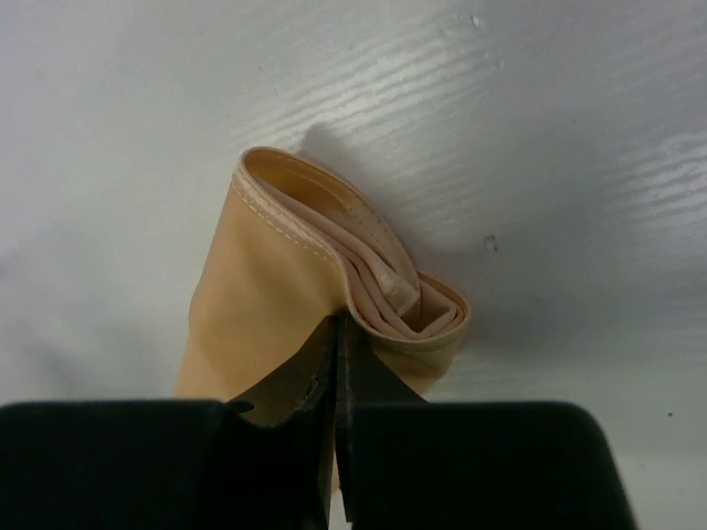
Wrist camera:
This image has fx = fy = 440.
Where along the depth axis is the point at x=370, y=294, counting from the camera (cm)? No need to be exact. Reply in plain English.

The camera sees the point at x=370, y=294 at a depth of 13 centimeters.

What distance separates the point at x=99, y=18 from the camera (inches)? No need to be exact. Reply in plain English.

The depth of the point at x=99, y=18 is 6 inches.

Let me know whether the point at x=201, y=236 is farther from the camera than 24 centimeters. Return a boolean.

false

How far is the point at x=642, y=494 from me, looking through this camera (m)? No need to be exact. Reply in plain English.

Along the camera's viewing axis, the point at x=642, y=494 is 0.15 meters out.

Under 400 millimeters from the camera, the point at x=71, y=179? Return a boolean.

true

